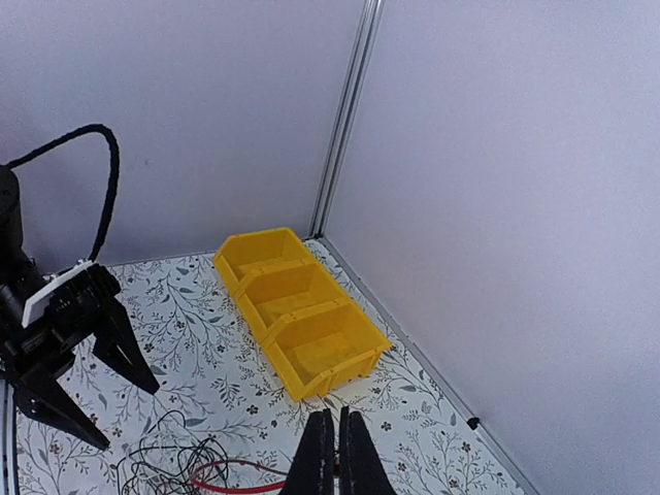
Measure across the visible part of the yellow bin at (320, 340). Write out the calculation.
Actual span ~ 17.9 cm
Opposite edges: (253, 333), (336, 282)
Span in pixels = sqrt((336 - 253)**2 + (333 - 282)**2) = 97 px
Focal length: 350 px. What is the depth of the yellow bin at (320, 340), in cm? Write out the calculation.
Depth = focal length * actual span / span in pixels = 350 * 17.9 / 97 = 64.6 cm
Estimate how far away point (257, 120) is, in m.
0.705
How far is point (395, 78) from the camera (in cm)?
64.9
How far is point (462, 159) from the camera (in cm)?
54.6
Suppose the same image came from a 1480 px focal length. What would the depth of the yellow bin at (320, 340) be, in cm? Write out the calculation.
Depth = focal length * actual span / span in pixels = 1480 * 17.9 / 97 = 273.1 cm
